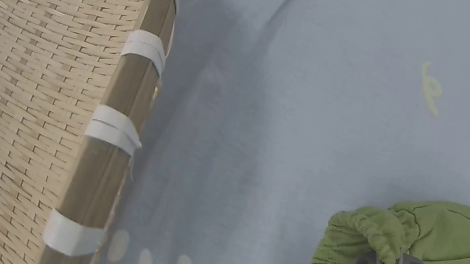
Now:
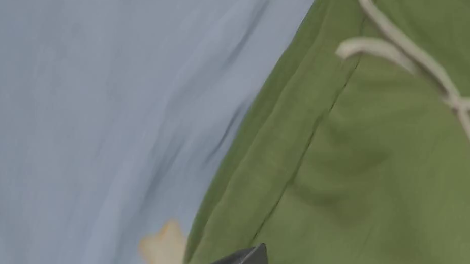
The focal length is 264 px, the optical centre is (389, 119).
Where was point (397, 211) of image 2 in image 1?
out of view
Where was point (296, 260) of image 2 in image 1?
out of view
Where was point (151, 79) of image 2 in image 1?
out of view
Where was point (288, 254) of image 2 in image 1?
out of view
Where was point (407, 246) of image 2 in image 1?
out of view
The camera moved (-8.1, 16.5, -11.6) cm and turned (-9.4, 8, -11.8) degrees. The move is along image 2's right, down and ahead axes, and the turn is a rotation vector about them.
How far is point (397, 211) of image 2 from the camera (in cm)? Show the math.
Same point in image 1: out of view, so can't triangulate
Depth by eye ~ 18.4 cm
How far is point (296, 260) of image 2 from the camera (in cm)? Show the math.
Same point in image 1: out of view, so can't triangulate
Depth by eye ~ 13.2 cm
